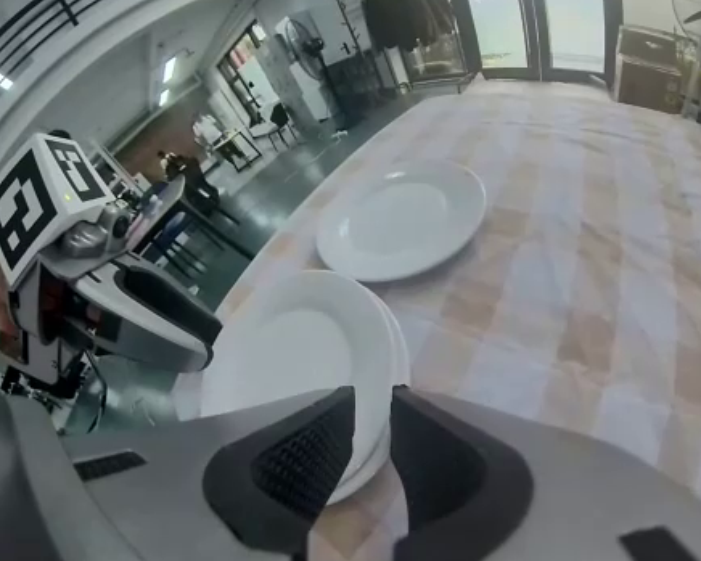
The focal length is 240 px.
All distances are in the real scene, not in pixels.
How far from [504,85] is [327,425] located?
128.70 inches

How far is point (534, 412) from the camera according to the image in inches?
3.58

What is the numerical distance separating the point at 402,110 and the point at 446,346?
121.21 inches

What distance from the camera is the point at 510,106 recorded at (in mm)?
251

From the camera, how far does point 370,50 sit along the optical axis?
7.583 ft

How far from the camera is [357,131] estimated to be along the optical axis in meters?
2.532

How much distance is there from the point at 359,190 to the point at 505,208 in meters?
0.151

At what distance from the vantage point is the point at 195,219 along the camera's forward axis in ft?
3.597

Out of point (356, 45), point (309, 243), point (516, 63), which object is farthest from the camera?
point (356, 45)

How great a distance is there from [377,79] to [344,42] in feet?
2.158

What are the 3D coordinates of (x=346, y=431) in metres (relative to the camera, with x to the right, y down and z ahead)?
(-0.003, 0.065, 0.096)

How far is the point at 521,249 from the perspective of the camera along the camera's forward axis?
140mm

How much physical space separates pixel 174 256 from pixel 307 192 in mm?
1635

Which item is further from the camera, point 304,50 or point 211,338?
point 304,50

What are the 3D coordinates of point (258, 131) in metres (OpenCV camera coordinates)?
(-1.975, -3.056, 4.391)

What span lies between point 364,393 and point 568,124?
0.352 meters

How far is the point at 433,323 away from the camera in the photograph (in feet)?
0.466

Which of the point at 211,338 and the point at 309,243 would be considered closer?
the point at 211,338

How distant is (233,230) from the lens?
7.479 feet

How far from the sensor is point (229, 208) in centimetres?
279.3

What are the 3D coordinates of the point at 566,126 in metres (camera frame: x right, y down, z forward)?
(0.249, -0.180, 0.185)

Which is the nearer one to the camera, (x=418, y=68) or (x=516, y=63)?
(x=516, y=63)

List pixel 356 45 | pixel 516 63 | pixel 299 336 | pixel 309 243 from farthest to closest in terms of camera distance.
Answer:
1. pixel 356 45
2. pixel 516 63
3. pixel 309 243
4. pixel 299 336
